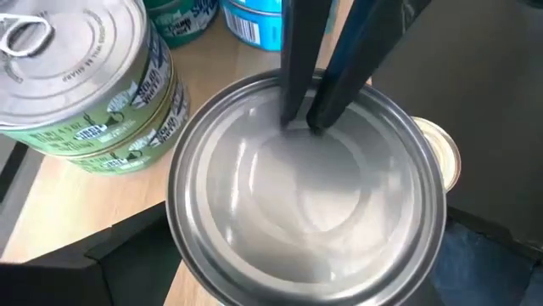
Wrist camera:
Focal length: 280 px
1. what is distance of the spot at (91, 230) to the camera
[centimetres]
around 15.0 centimetres
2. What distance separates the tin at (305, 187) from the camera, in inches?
around 3.9 inches
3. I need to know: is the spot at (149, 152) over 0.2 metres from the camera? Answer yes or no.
no
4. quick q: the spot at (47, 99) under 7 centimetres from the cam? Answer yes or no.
no
